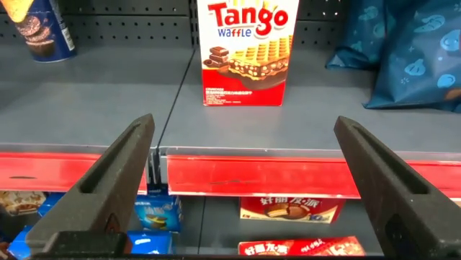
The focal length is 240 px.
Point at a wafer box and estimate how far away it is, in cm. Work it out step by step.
Pixel: (245, 50)
Endpoints: (201, 53), (291, 53)
Apparent span = 291 − 201 = 90 px
True span ≈ 10.8 cm
Depth = focal length × true span / apparent span = 240 × 10.8 / 90 = 28.8 cm
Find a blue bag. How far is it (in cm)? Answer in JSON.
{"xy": [407, 50], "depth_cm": 29.2}
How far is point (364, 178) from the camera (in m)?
0.099
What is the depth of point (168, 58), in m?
0.435
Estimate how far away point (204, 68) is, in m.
0.280
